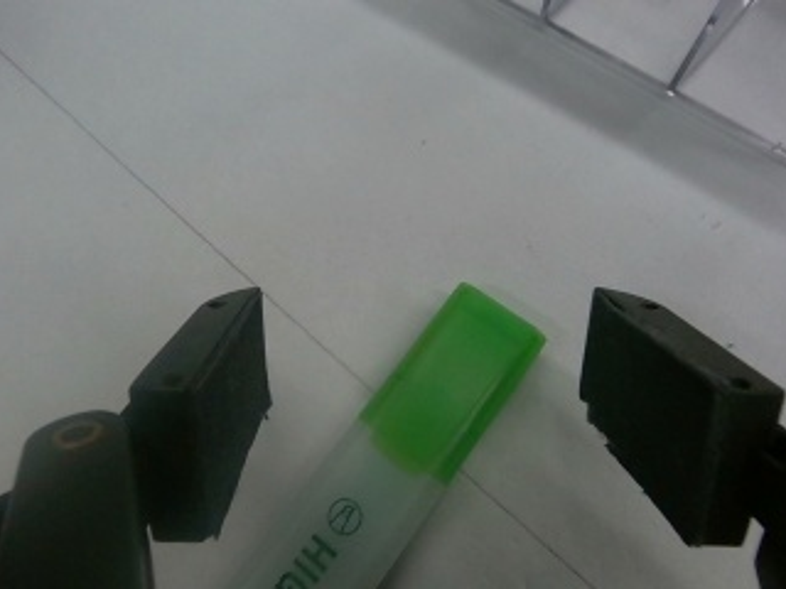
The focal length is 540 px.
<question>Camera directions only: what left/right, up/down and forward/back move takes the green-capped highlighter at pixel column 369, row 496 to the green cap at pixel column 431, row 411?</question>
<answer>Right: 0.013m, up: 0.017m and forward: 0.003m</answer>
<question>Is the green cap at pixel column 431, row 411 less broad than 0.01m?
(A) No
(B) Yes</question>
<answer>A</answer>
